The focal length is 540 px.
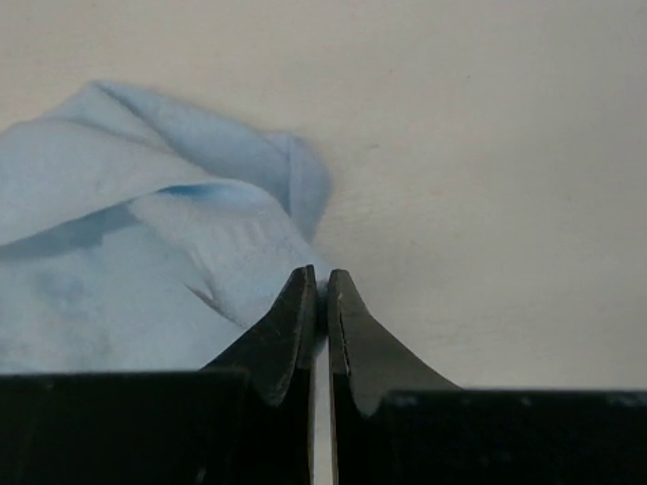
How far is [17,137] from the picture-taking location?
31.9 centimetres

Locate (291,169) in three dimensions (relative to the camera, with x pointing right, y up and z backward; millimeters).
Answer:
(-20, 45, -328)

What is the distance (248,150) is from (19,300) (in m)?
0.17

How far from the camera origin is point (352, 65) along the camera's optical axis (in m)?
0.34

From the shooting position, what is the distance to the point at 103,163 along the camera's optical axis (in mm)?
308

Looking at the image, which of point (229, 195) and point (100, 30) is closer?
point (229, 195)

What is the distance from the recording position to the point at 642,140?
0.33 meters

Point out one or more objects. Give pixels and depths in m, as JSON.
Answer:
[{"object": "blue towel", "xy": [84, 251], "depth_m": 0.332}]

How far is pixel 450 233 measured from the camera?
0.33m

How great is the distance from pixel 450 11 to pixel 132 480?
0.36 metres

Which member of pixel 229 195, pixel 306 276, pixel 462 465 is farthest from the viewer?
pixel 229 195

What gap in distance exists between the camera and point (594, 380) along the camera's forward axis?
323mm

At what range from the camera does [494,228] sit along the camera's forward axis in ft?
1.09

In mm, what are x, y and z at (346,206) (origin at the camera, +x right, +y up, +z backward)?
(14, 23, -335)

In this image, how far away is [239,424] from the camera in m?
0.04

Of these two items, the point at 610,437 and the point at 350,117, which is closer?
the point at 610,437

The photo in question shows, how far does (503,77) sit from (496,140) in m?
0.04
